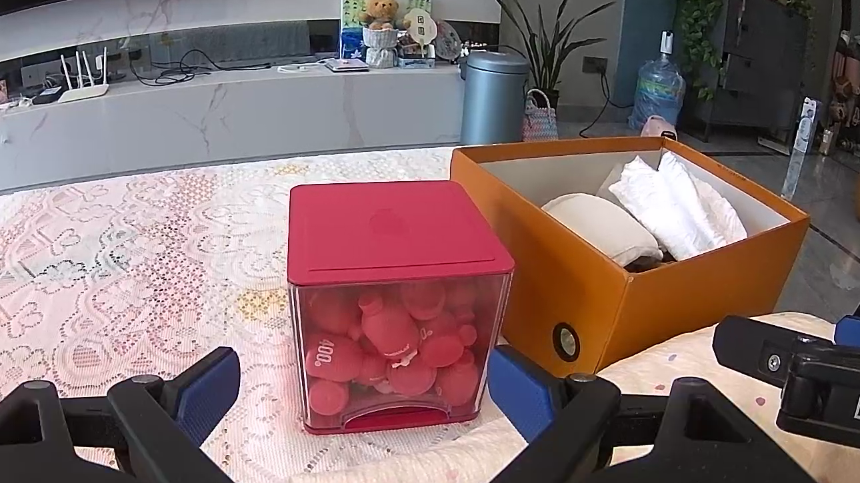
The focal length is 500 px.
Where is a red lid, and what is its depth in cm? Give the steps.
Pixel: (355, 231)
Opposite edges: (288, 236), (490, 228)
Size in the image = sqrt((490 - 288)^2 + (236 - 228)^2) = 202 px
Real size: about 11.4 cm
Depth = focal length * real size / size in the image = 500 * 11.4 / 202 = 28.2 cm
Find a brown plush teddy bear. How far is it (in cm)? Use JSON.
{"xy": [381, 8], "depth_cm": 179.4}
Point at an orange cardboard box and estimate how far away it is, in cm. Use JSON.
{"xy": [581, 312], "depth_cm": 27.4}
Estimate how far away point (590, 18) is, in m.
2.106
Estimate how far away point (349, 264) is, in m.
0.245
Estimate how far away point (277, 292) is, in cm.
41.0
